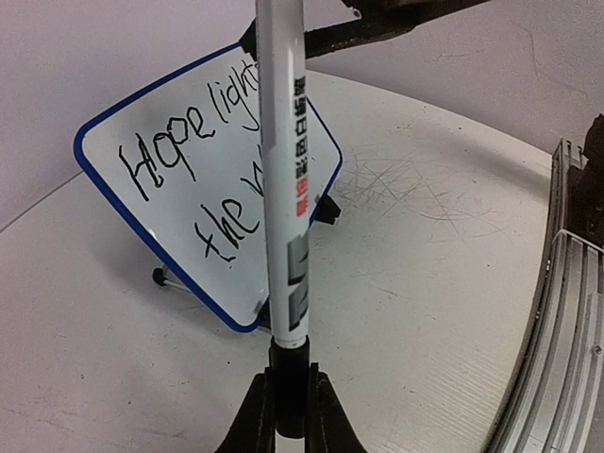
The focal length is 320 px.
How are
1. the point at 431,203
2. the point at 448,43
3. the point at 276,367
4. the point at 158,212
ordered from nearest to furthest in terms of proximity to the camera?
the point at 276,367
the point at 158,212
the point at 431,203
the point at 448,43

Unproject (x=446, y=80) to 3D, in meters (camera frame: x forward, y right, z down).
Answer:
(0.599, 0.332, -0.304)

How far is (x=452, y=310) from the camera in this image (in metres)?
0.291

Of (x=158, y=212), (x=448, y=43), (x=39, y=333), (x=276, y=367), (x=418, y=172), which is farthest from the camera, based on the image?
(x=448, y=43)

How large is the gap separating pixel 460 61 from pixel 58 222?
0.805 metres

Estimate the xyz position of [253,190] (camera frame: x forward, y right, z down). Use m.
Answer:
(0.299, -0.038, -0.029)

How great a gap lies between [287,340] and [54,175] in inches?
25.18

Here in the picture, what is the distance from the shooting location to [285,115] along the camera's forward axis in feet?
0.204

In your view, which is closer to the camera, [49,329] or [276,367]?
[276,367]

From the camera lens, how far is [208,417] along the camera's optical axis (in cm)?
22.9

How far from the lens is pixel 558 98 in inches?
17.59

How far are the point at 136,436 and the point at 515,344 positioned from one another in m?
0.367

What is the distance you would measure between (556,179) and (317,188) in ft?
1.433

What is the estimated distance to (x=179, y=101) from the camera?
251 millimetres

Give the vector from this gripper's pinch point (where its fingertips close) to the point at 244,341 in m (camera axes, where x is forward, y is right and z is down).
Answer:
(0.189, -0.046, 0.060)

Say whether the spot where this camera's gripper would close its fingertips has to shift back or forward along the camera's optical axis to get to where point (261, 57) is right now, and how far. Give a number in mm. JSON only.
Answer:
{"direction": "back", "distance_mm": 34}

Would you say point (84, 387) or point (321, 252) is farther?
point (321, 252)

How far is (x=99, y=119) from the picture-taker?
0.192 metres

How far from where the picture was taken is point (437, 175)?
450mm

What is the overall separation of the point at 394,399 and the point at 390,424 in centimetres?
2.2

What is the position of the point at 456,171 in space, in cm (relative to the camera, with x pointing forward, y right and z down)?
(45.5, 25.3, -7.7)

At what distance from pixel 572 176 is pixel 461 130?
9.23 inches

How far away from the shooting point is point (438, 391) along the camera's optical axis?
0.235m

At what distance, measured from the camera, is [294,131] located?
6.4 centimetres

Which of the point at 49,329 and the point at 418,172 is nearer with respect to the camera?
the point at 49,329

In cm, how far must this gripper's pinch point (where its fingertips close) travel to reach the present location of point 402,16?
15.4

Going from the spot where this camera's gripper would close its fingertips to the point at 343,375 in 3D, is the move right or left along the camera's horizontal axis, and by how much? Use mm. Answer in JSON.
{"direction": "right", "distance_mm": 42}
